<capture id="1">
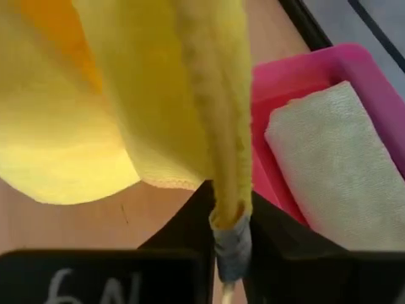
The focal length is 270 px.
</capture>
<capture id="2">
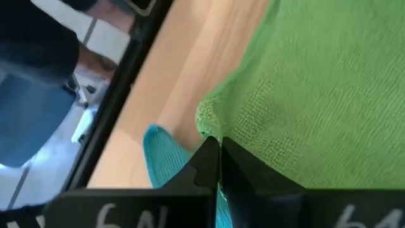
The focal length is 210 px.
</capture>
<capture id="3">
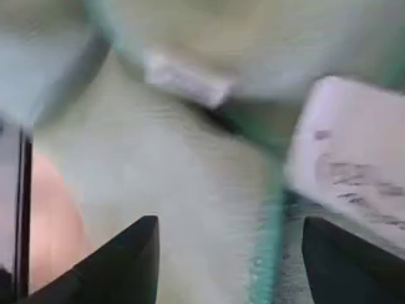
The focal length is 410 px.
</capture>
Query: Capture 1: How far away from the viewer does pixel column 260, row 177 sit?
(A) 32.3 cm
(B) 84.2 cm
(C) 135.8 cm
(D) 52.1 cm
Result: (A)
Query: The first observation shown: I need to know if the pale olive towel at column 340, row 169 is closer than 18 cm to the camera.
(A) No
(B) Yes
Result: (A)
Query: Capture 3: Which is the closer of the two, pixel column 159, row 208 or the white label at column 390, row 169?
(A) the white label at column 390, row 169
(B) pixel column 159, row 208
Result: (A)
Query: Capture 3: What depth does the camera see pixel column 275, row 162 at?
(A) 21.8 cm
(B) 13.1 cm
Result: (B)
